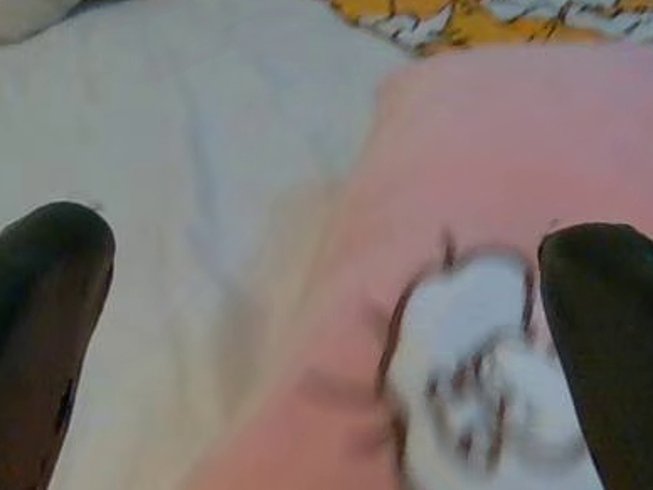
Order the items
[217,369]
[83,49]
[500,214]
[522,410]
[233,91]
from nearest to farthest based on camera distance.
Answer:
1. [522,410]
2. [500,214]
3. [217,369]
4. [233,91]
5. [83,49]

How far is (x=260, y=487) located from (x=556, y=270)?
11.5cm

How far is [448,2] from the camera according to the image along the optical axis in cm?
87.8

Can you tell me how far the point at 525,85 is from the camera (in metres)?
0.317

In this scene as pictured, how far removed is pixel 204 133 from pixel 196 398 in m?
0.316

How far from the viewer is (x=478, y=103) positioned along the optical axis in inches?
12.21

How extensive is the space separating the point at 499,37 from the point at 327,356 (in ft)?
2.076

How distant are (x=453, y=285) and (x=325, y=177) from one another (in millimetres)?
328

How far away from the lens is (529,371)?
7.64 inches

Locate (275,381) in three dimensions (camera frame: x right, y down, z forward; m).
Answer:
(-0.015, 0.040, 0.205)

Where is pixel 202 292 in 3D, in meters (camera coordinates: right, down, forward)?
(-0.077, 0.029, 0.422)

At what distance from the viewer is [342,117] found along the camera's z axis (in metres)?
0.625

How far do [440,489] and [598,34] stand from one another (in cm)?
69.0

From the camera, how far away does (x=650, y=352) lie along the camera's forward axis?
8.0 cm

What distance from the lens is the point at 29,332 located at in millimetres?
71

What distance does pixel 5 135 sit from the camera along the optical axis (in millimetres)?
628

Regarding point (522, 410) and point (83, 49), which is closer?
point (522, 410)

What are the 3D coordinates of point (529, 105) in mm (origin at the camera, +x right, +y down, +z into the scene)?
(87, -60, 300)

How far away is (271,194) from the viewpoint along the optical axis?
51.8 cm

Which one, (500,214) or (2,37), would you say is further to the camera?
(2,37)

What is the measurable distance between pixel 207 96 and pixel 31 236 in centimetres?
61.9

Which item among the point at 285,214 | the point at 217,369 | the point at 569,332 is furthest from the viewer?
the point at 285,214
